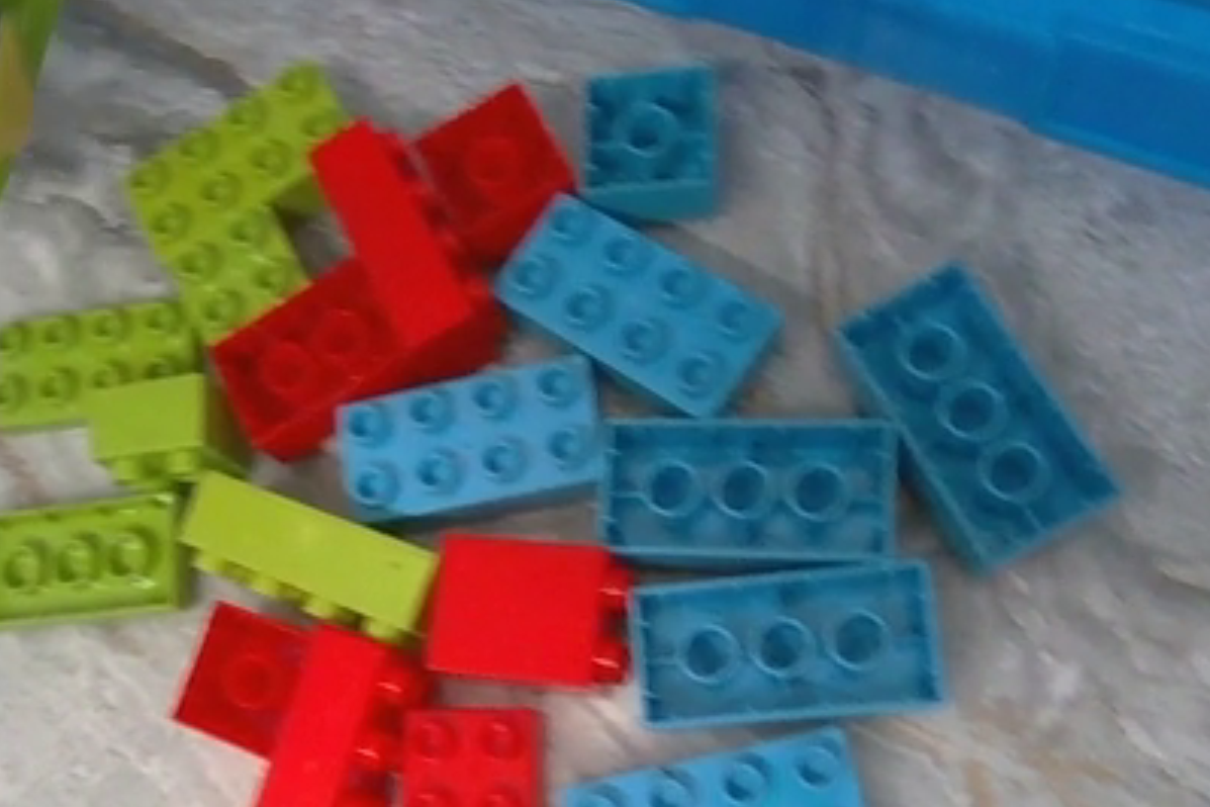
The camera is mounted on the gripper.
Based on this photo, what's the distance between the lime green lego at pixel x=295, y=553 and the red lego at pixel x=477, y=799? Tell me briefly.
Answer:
About 72 mm.
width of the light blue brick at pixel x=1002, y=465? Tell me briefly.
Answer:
35 mm or so.
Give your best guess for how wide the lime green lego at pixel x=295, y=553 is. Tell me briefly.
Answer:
Looks like 23 mm.
